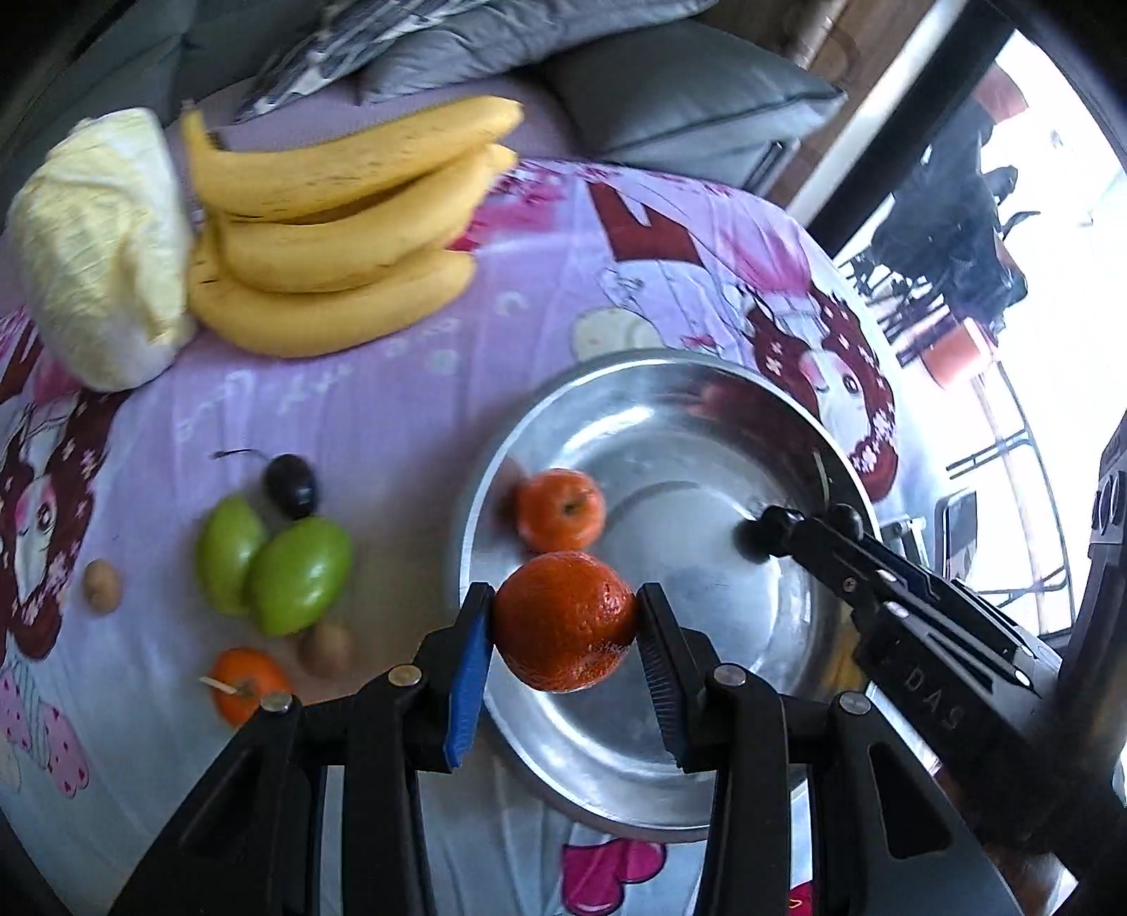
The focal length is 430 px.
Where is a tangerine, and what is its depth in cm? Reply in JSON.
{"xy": [565, 615], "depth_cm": 10.3}
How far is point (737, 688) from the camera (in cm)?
7.2
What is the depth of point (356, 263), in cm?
17.2
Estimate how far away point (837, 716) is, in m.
0.061
